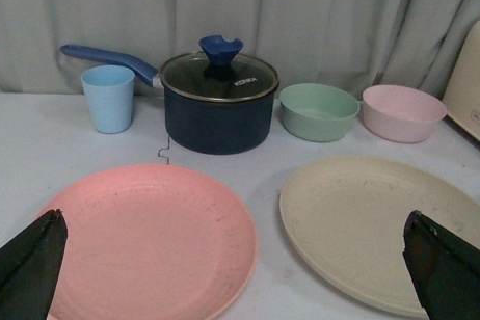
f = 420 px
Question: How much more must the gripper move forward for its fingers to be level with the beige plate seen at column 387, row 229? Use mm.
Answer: 255 millimeters

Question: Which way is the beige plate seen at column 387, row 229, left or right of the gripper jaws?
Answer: right

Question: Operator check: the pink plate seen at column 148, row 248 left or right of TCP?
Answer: left

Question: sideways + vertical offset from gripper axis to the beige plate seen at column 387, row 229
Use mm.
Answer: 207 millimeters right, 252 millimeters down

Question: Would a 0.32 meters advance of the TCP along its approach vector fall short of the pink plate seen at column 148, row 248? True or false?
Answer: false

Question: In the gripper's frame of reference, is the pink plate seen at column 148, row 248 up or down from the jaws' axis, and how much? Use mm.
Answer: 251 millimeters down

